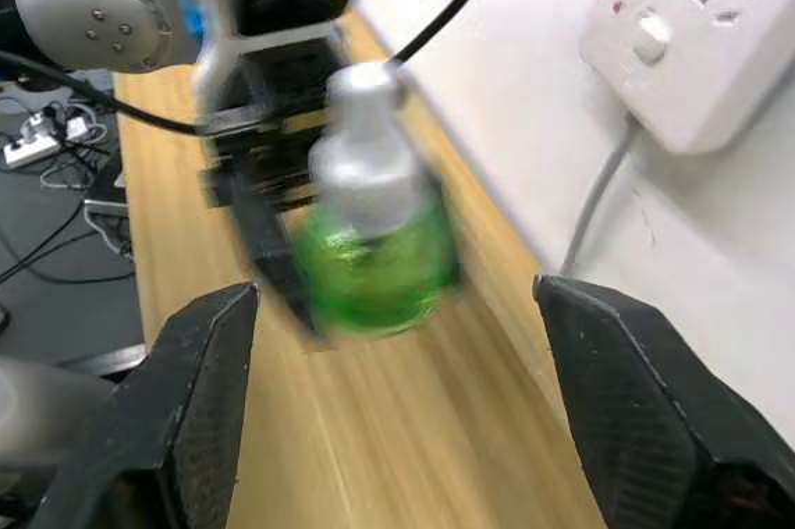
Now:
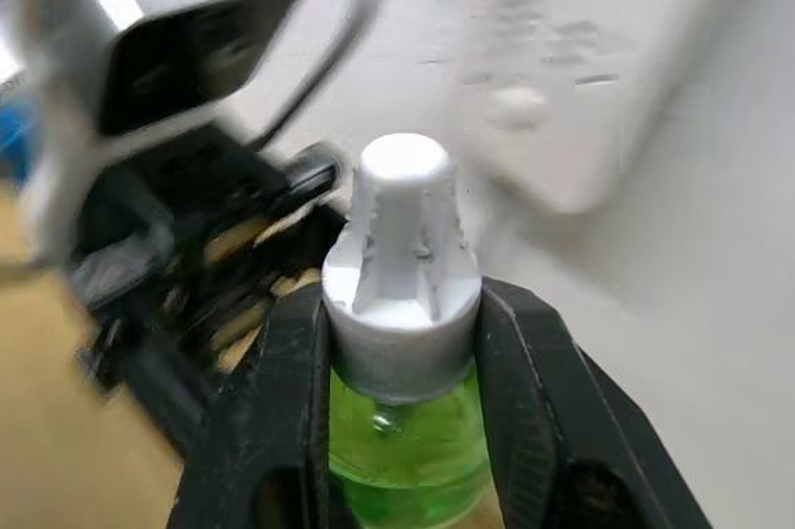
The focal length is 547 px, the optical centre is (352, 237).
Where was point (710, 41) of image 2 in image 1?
out of view
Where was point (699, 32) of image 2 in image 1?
out of view
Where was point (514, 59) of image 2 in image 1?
out of view
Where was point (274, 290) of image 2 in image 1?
hidden
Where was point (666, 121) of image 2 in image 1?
out of view
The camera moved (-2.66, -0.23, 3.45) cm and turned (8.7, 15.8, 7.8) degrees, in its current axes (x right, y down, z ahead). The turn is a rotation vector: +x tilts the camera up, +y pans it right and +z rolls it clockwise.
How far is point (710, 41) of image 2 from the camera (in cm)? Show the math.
Same point in image 1: out of view, so can't triangulate
Estimated depth ≈ 18.0 cm
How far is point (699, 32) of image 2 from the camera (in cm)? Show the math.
Same point in image 1: out of view, so can't triangulate
Estimated depth ≈ 17.9 cm
